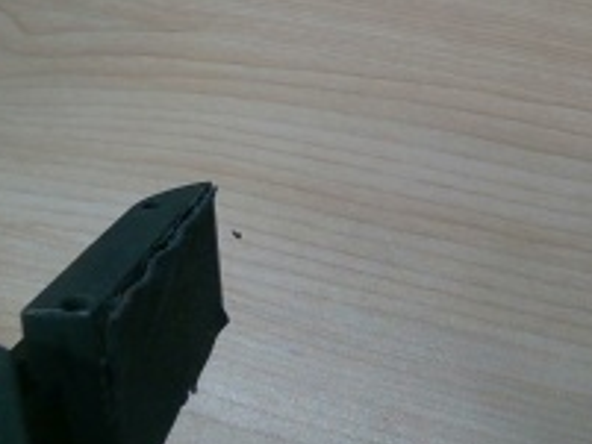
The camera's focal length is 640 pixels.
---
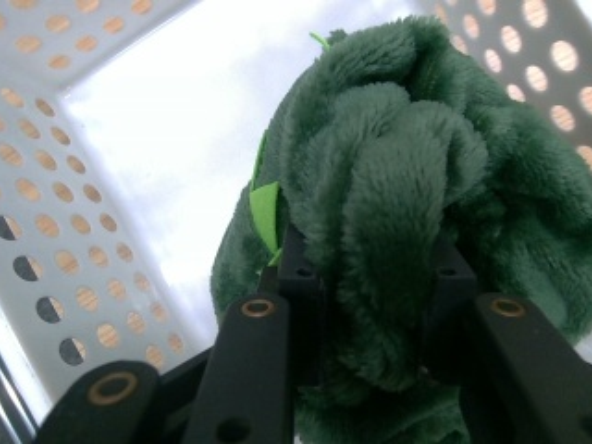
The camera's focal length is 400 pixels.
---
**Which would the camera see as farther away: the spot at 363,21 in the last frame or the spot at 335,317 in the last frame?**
The spot at 363,21 in the last frame

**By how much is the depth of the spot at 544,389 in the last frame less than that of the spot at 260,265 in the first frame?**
11.6 cm

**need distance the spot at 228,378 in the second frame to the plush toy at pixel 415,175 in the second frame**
4.6 cm

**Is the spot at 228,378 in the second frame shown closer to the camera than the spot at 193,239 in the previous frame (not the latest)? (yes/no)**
Yes

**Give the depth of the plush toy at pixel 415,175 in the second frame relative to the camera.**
7.1 cm

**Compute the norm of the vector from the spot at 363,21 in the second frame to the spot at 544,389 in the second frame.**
15.7 cm

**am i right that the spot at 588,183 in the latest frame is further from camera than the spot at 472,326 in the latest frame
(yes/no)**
Yes

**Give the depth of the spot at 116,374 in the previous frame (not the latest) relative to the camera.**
6.8 cm

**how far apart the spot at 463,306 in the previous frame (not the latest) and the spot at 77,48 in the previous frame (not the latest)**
16.7 cm

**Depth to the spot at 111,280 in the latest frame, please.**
15.2 cm

